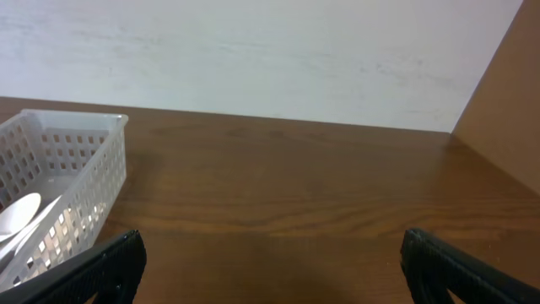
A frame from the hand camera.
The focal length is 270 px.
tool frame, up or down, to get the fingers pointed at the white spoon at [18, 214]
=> Move down.
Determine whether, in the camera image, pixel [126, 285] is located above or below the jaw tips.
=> In the camera image, pixel [126, 285] is below the jaw tips.
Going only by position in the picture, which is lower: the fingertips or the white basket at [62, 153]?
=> In the picture, the fingertips appear lower than the white basket at [62, 153].
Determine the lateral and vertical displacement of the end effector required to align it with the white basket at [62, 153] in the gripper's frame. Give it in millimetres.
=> Go 269 millimetres left and 79 millimetres down.
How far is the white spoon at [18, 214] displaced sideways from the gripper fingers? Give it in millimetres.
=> 264 millimetres left.
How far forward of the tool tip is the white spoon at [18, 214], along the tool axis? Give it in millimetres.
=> The white spoon at [18, 214] is 158 millimetres ahead.
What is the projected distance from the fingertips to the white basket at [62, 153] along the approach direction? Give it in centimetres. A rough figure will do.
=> 25 centimetres along the approach axis.
